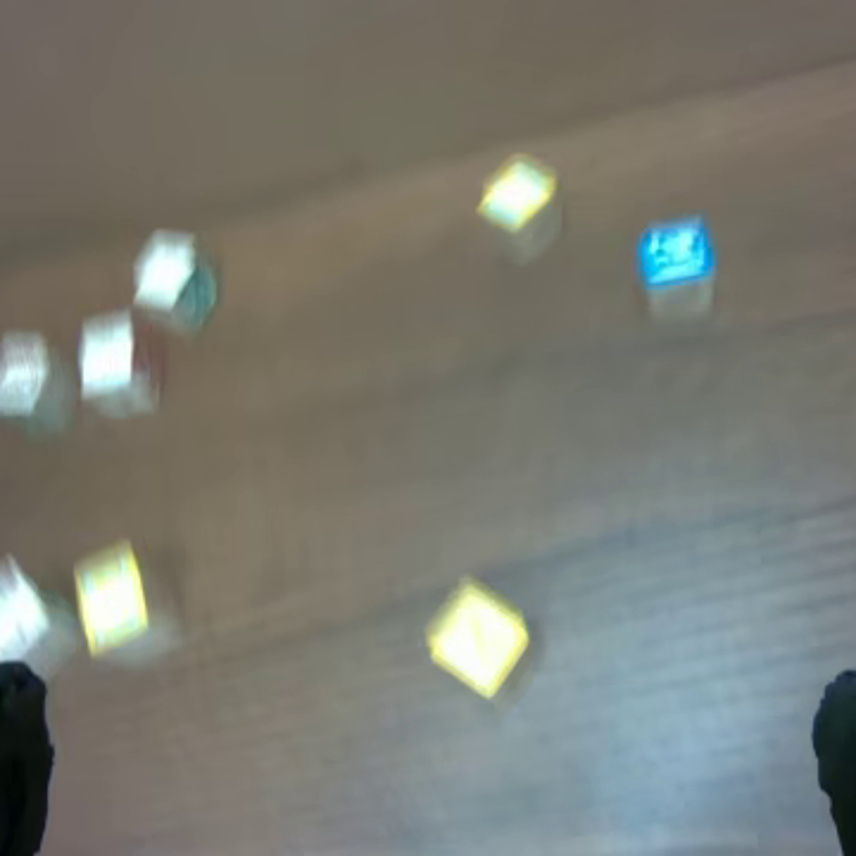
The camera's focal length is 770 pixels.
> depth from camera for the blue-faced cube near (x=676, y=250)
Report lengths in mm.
352 mm
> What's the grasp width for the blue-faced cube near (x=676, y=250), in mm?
32 mm
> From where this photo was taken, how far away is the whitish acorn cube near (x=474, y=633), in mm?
296 mm
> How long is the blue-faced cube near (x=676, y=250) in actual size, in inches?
1.8 in
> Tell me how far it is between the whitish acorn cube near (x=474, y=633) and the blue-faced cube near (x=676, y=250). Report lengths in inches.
7.6 in
